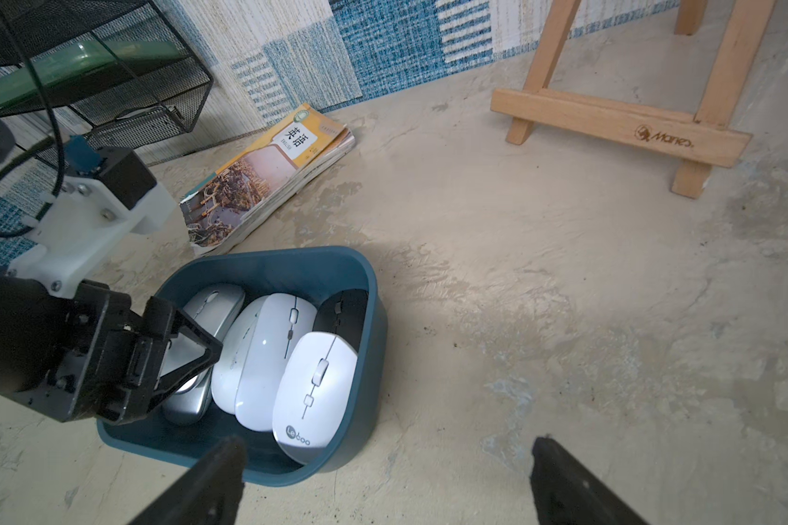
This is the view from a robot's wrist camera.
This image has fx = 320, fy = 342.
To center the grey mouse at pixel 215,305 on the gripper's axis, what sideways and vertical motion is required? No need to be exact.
The alignment correction needed for the grey mouse at pixel 215,305 in the end effector's frame is 0.17 metres to the left and 0.08 metres down.

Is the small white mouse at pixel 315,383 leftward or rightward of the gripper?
From what I can see, left.

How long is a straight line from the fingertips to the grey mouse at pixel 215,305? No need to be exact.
0.28 metres, roughly.

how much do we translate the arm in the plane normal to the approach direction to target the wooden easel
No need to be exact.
Needs 0.21 metres to the right and 0.07 metres up to point at the wooden easel.

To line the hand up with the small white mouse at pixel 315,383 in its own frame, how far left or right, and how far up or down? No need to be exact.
In the tool frame, pointing the fingers straight at the small white mouse at pixel 315,383 calls for a shift of 0.05 metres to the left and 0.07 metres down.

